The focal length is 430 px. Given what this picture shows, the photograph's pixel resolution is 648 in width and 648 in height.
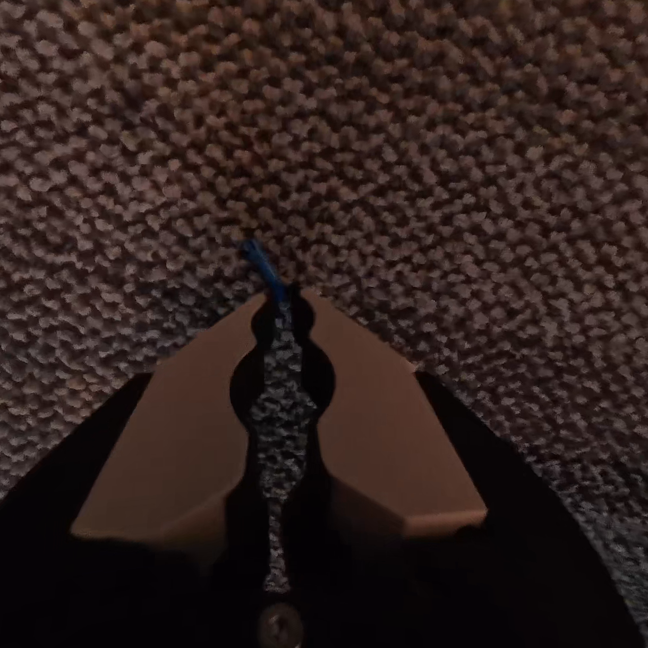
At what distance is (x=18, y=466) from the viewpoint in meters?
0.162

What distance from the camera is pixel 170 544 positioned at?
0.198ft

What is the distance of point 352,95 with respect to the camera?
0.441ft

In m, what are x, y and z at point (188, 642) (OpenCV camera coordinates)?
(-0.016, 0.036, 0.047)

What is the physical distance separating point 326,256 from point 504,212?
6.3 cm

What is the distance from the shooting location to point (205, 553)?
0.219ft

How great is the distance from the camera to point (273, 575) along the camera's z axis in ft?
0.633

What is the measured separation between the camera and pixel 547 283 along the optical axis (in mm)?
163

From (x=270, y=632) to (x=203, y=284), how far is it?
117 millimetres

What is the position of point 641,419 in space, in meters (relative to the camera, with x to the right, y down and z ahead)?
(0.130, 0.040, 0.188)

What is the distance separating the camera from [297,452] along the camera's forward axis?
17.6 centimetres

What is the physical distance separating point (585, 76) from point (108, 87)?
0.146 m

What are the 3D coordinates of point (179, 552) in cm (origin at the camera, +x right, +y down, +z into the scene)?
(-2.1, 3.4, 6.1)

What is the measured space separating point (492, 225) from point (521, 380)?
2.50 inches

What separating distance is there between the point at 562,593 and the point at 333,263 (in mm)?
111

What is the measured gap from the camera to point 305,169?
0.140m

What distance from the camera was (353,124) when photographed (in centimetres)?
13.7
